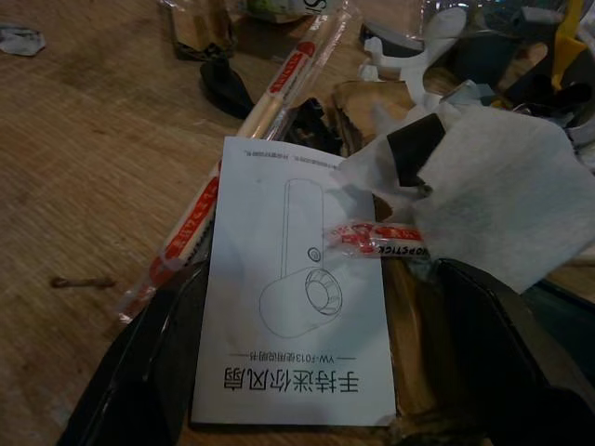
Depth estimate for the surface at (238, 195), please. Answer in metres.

Roughly 0.124 metres from the viewpoint.

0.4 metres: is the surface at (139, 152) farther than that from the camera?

no

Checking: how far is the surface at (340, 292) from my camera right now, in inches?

4.4 inches.

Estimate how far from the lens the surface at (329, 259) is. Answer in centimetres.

Its depth is about 11.5 centimetres.

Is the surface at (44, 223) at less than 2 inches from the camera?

no

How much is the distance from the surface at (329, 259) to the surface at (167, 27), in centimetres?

It comes to 17.8 centimetres.

